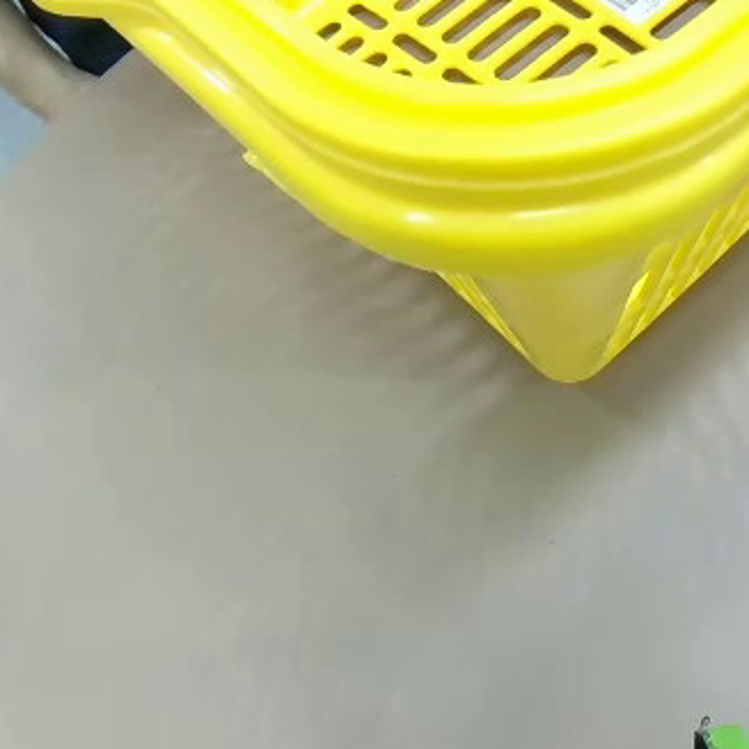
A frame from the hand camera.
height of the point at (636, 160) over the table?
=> 12.8cm.
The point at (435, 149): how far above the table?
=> 13.6cm.
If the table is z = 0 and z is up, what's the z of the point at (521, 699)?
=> 0.0cm.
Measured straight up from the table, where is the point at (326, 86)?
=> 13.6cm.
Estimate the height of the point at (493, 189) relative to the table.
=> 12.9cm.
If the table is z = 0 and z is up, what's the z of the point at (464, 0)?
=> 0.0cm.
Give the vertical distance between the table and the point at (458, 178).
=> 13.2cm.
